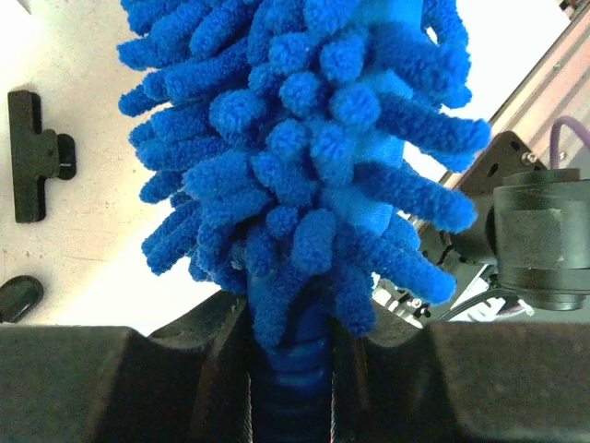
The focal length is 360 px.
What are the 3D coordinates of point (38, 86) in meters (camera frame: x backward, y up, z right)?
(-0.282, 0.106, -0.202)

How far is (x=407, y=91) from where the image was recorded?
0.267ft

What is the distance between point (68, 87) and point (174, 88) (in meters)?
0.263

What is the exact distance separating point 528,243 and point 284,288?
204 mm

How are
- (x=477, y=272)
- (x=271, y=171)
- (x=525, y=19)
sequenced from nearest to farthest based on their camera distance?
(x=271, y=171) < (x=477, y=272) < (x=525, y=19)

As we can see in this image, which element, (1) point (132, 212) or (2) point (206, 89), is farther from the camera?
(1) point (132, 212)

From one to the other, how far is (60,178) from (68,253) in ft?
0.195

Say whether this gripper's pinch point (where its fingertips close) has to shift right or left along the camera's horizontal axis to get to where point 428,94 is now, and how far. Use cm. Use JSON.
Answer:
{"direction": "right", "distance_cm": 2.8}

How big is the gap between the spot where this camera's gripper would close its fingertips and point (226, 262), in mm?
59

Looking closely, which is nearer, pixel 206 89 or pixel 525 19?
pixel 206 89

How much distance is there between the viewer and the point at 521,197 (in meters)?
0.226

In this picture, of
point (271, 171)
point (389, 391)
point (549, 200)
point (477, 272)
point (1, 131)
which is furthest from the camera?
point (477, 272)

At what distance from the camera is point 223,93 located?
0.269 feet

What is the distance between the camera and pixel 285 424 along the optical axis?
0.310 feet

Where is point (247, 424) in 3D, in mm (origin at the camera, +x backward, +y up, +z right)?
(-96, -54, -13)

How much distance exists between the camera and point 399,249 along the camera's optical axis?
82 mm

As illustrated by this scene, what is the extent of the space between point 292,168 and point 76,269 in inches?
10.88

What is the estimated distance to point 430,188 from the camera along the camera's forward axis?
2.99 inches

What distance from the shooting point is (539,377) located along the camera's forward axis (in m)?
0.031

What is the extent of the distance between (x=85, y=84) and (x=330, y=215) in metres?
0.292

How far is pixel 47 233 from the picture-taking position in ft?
0.929

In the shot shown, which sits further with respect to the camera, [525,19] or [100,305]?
[525,19]

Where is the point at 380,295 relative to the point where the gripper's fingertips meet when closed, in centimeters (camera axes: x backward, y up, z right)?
(-18.6, -5.1, 8.1)

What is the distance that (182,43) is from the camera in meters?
0.091

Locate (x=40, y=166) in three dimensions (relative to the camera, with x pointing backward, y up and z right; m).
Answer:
(-0.271, 0.041, -0.193)

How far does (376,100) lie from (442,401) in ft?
0.184

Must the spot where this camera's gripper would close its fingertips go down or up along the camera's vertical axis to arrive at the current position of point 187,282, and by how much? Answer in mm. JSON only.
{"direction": "down", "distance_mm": 34}
